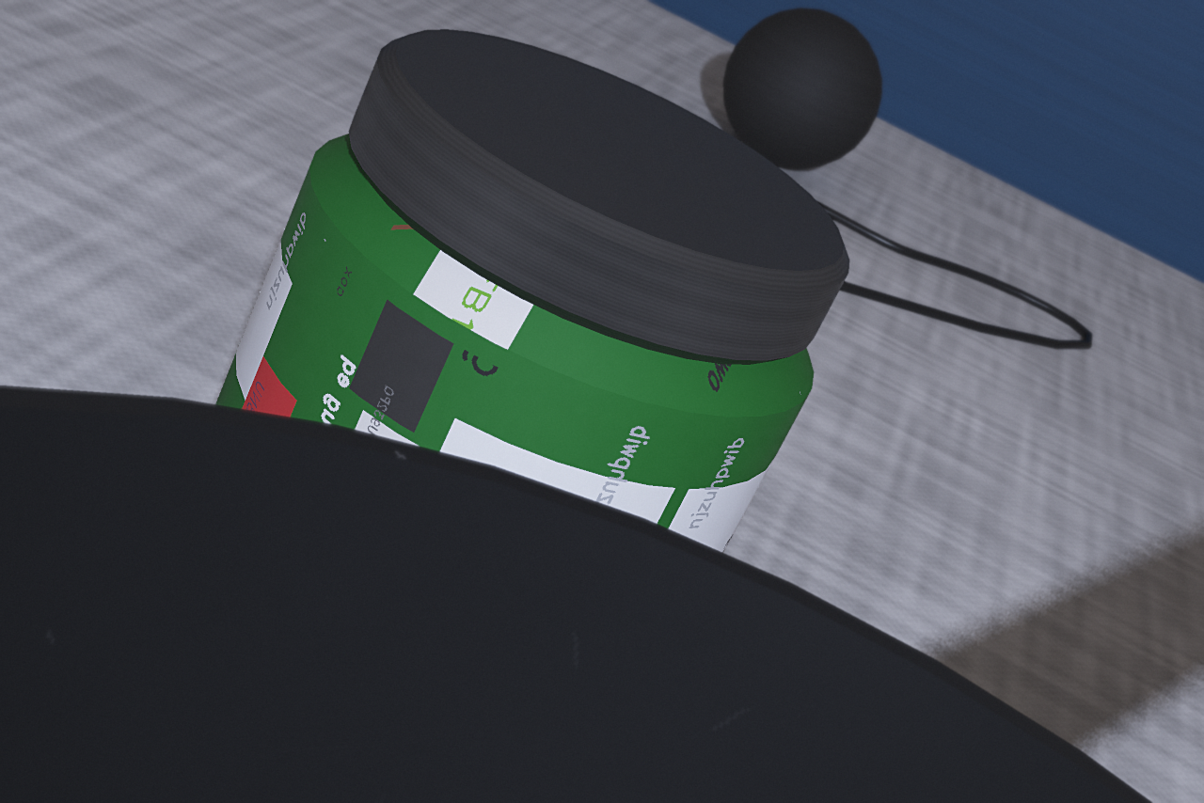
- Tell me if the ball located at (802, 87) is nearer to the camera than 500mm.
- No
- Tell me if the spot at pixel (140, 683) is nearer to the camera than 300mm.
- Yes
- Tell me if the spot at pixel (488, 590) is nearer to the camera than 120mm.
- No
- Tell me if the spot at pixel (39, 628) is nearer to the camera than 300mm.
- Yes
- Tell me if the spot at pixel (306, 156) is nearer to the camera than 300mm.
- No
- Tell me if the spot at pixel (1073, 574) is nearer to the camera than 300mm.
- No
